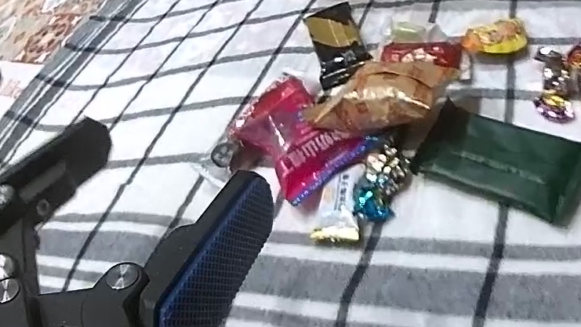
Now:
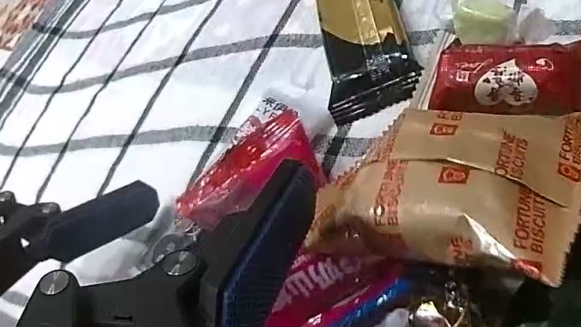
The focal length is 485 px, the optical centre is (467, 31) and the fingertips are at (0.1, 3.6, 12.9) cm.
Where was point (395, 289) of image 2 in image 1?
[358, 151]
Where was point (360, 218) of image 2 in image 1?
[345, 99]
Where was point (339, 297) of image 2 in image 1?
[329, 157]
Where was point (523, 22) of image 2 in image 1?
[429, 32]
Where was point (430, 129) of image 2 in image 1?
[378, 65]
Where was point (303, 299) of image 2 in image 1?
[311, 158]
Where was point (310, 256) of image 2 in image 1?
[316, 131]
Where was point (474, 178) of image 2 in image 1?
[399, 77]
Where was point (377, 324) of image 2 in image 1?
[349, 169]
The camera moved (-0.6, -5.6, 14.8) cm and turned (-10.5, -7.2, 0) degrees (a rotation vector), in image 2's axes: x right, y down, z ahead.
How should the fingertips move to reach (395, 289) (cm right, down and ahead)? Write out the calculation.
Match in image 1: (358, 151)
Lens distortion: too large to triangulate
Depth ≈ 12.3 cm
Right of the camera ≈ -2.1 cm
Down from the camera ≈ 7.4 cm
From the fingertips = (right, down, depth) − fingertips = (-2.1, 7.4, 12.3) − (0.1, 3.6, 12.9) = (-2.2, 3.8, -0.6) cm
Between the fingers? no
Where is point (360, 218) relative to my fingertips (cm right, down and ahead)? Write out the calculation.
Match in image 1: (345, 99)
Lens distortion: significant, but it mostly cancels in the depth
Without the rotation = (345, 99) rotated by (10.5, 7.2, 0) degrees = (409, 9)
Shift in y = 9 − 218 = -209 px
Pixels from centre = 9 − 31 = -22 px
Depth = (focal length × move down − pixels from centre × move ahead) ÷ shift = (485 × (-5.6) − (-22) × 14.8) ÷ (-209) = (-2716 − (-325.6)) ÷ (-209) = -2390.4 ÷ (-209) = 11.4 cm
Right of the camera ≈ -2.7 cm
Down from the camera ≈ 4.7 cm
From the fingertips = (right, down, depth) − fingertips = (-2.7, 4.7, 11.4) − (0.1, 3.6, 12.9) = (-2.8, 1.1, -1.5) cm
Between the fingers? maybe
